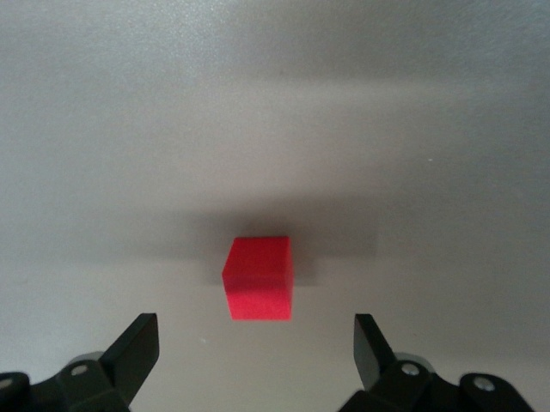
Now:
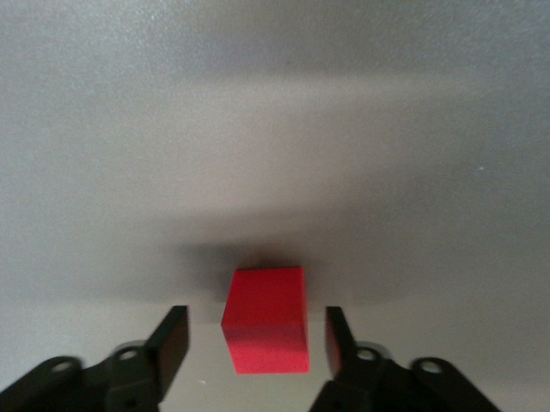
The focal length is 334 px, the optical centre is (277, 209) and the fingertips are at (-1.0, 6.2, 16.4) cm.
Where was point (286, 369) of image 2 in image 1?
[273, 316]
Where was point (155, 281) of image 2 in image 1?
[163, 243]
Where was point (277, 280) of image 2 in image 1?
[268, 244]
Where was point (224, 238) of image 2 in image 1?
[226, 209]
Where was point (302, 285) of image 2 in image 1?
[290, 250]
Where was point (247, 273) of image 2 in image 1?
[244, 240]
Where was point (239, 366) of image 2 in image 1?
[234, 312]
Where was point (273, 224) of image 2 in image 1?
[268, 199]
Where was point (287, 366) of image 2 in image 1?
[274, 314]
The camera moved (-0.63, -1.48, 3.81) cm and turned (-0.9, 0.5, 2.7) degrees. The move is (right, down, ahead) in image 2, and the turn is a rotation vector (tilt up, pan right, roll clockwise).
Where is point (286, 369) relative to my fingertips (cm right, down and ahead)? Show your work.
Same point in image 1: (273, 316)
Lens distortion: small
Without the rotation = (273, 316) rotated by (0.9, -0.5, -2.7) degrees = (275, 310)
Shift in y = 310 - 369 = -59 px
Pixels from centre = 310 - 209 = 101 px
Depth = (focal length × move down - pixels from centre × move ahead) / shift = (334 × (-1.48) - 101 × 3.81) / (-59) = (-494.32 - 384.81) / (-59) = -879.13 / (-59) = 14.9 cm
Right of the camera = (x - centre x) × depth / focal length = (286 - 277) × 14.9 / 334 = 0.4 cm
Down from the camera = (y - centre y) × depth / focal length = (369 - 209) × 14.9 / 334 = 7.1 cm
Offset = (right, down, depth) - fingertips = (0.4, 7.1, 14.9) - (-1.0, 6.2, 16.4) = (1.4, 0.9, -1.5) cm
Between the fingers? yes
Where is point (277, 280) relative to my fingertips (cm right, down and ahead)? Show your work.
Same point in image 1: (268, 244)
Lens distortion: small
Without the rotation = (268, 244) rotated by (0.9, -0.5, -2.7) degrees = (267, 239)
Shift in y = 239 - 280 = -41 px
Pixels from centre = 239 - 209 = 30 px
Depth = (focal length × move down - pixels from centre × move ahead) / shift = (334 × (-1.48) - 30 × 3.81) / (-41) = (-494.32 - 114.3) / (-41) = -608.62 / (-41) = 14.8 cm
Right of the camera = (x - centre x) × depth / focal length = (277 - 277) × 14.8 / 334 = 0.0 cm
Down from the camera = (y - centre y) × depth / focal length = (280 - 209) × 14.8 / 334 = 3.1 cm
Offset = (right, down, depth) - fingertips = (0.0, 3.1, 14.8) - (-1.0, 6.2, 16.4) = (1.0, -3.1, -1.6) cm
Between the fingers? no
